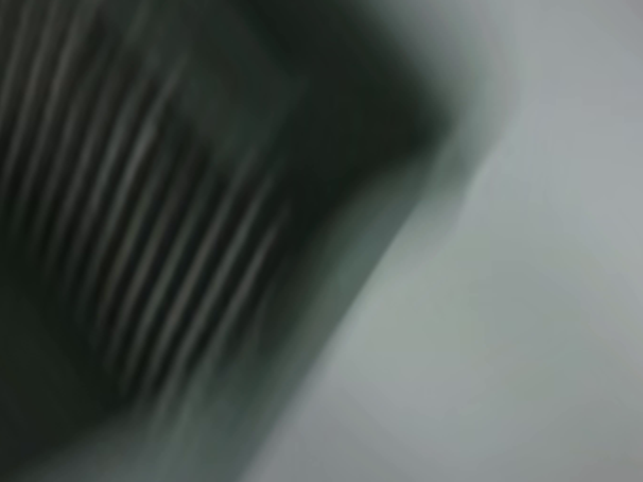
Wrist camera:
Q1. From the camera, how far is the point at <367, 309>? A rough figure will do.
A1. The point at <367, 309> sits about 54 cm away.

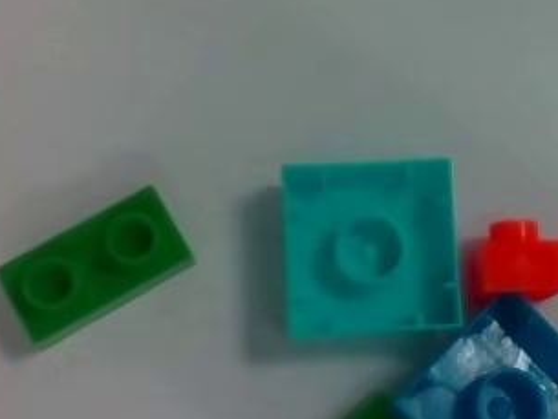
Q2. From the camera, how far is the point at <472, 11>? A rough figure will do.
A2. The point at <472, 11> sits about 22 cm away.

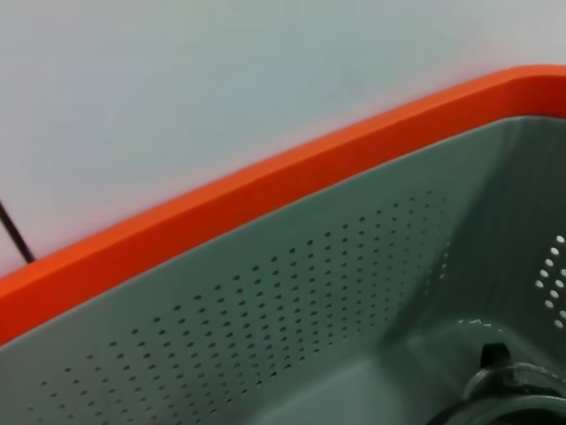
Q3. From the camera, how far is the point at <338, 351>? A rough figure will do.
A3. The point at <338, 351> sits about 34 cm away.

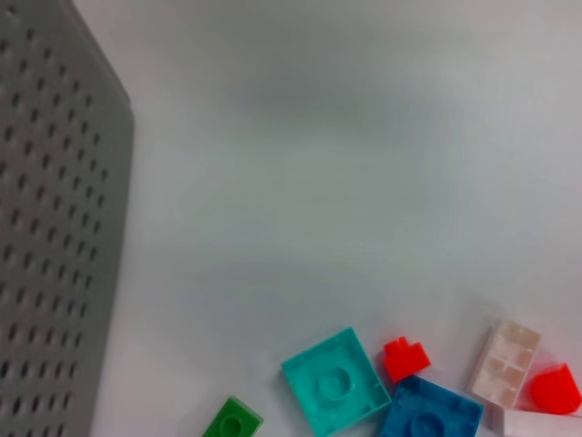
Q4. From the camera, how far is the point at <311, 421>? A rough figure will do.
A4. The point at <311, 421> sits about 21 cm away.

